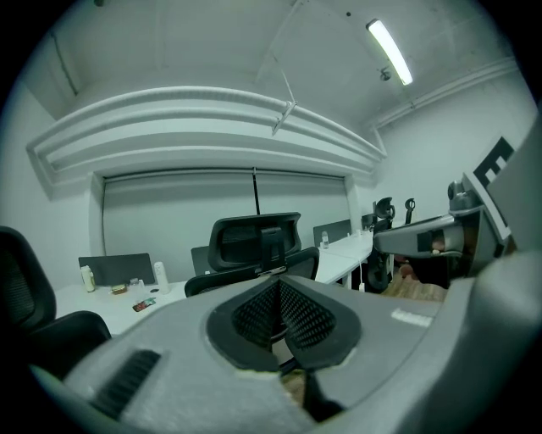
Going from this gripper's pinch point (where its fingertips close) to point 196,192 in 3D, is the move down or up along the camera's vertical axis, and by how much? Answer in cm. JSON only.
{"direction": "up", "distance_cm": 28.3}

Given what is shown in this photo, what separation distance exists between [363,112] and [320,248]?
2.709 m

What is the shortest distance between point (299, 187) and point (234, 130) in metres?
1.030

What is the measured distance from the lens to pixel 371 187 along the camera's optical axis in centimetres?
216.2

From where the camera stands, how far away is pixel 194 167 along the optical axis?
1116 millimetres

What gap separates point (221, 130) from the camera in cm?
97.4

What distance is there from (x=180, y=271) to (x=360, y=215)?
2.517 m

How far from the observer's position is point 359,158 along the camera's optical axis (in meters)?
1.918

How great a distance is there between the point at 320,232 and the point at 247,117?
130.2cm

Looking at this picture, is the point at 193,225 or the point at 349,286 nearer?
the point at 349,286

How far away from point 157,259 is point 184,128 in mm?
1199

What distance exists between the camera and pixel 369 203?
6.744 ft

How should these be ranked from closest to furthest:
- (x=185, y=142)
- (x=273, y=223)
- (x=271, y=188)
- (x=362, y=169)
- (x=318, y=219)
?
(x=273, y=223) → (x=185, y=142) → (x=271, y=188) → (x=318, y=219) → (x=362, y=169)

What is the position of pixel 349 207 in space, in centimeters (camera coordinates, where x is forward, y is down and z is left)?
(200.5, -15.3, -134.2)

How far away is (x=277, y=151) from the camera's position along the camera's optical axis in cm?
134.9

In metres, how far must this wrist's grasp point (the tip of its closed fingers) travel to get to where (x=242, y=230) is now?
0.294

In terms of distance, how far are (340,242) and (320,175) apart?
0.992m

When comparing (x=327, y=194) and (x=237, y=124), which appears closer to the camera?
(x=237, y=124)

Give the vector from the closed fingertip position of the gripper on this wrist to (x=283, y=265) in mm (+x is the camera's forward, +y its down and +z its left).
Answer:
(241, 89, -26)

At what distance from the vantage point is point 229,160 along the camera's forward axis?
3.817 ft

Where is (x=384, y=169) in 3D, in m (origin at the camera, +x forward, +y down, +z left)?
(1.998, -0.947, -2.265)

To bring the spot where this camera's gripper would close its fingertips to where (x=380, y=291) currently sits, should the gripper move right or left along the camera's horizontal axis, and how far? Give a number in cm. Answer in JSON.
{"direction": "right", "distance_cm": 93.9}

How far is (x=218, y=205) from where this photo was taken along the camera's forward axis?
1234 mm

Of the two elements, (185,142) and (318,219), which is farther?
(318,219)

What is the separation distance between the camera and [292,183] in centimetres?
160.5

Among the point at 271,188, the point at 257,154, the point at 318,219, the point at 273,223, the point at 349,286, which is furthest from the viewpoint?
the point at 318,219

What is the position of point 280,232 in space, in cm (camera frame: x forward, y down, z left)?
(34.3, 4.5, -2.5)
